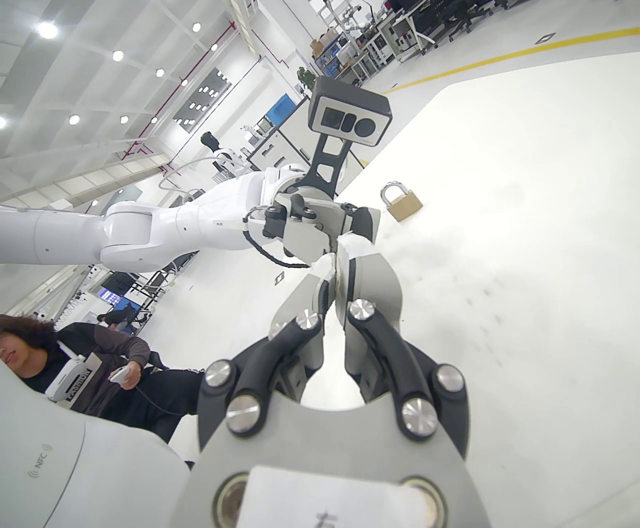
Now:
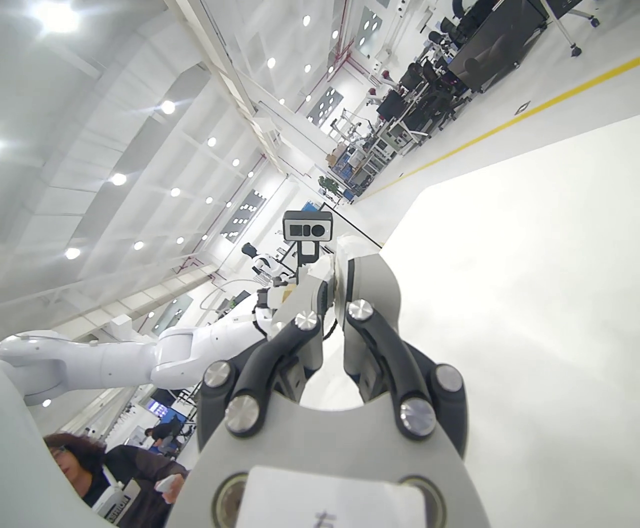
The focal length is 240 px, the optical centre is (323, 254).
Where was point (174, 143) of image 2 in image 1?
out of view
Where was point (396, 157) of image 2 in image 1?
[392, 63]
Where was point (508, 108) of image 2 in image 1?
[530, 34]
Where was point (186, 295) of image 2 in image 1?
[134, 186]
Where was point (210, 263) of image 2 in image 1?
[161, 152]
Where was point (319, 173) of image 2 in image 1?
[300, 62]
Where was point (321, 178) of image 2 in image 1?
[301, 69]
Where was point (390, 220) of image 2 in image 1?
hidden
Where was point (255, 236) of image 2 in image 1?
[217, 128]
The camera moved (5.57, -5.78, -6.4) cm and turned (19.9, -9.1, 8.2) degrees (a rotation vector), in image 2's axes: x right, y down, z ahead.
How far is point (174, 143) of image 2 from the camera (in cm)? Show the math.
Same point in image 1: out of view, so can't triangulate
Depth ≈ 371.5 cm
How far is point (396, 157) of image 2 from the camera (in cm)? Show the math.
Same point in image 1: (392, 63)
Lens distortion: too large to triangulate
Depth ≈ 633.6 cm
